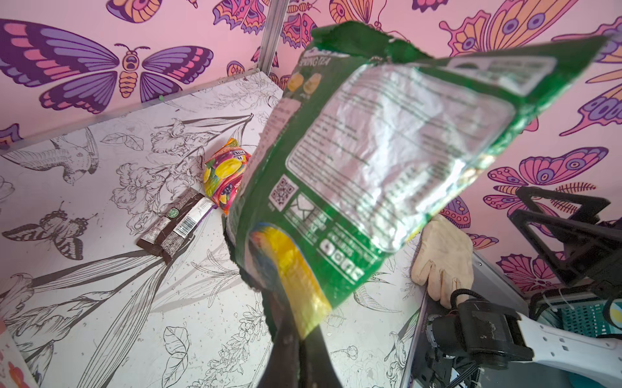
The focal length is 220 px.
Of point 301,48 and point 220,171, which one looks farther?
point 301,48

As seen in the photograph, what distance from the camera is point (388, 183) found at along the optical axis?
68mm

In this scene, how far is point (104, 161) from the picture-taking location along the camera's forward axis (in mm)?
385

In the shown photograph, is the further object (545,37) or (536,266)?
(536,266)

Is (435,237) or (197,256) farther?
(435,237)

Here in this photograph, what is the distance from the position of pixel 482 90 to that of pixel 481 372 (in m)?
0.629

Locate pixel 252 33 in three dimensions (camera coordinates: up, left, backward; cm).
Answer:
(41.4, 13.1, -62.0)

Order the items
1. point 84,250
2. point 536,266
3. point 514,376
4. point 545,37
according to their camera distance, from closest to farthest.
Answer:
point 84,250 < point 545,37 < point 514,376 < point 536,266

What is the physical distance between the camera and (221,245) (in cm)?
38.7

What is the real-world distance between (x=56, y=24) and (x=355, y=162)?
49.6 cm

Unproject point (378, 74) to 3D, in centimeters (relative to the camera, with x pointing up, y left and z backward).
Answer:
(3.7, -2.7, -7.5)

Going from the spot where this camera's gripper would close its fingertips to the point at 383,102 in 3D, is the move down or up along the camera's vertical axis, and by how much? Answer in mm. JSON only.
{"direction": "up", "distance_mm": 78}

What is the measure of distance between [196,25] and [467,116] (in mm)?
594

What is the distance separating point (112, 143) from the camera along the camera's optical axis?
40.6cm

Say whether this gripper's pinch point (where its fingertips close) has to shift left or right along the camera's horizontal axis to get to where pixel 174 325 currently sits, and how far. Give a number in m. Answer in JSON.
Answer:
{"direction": "left", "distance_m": 0.175}

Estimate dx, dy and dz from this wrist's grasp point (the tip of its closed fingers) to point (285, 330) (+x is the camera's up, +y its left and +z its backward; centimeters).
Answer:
(0.6, 0.3, 2.1)

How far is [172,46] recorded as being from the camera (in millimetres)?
469

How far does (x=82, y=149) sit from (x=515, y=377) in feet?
3.144

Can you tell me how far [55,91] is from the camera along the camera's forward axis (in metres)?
0.366

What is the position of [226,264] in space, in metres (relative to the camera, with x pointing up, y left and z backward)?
(-0.120, 0.124, -0.374)

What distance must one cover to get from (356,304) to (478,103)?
1.427 ft

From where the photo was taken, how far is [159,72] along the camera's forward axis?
1.585 feet

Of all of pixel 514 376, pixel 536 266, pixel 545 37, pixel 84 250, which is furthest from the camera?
pixel 536 266

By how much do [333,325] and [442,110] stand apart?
408mm

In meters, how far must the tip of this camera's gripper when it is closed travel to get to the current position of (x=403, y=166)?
0.072

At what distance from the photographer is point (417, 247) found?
562mm

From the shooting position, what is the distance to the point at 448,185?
0.063 meters
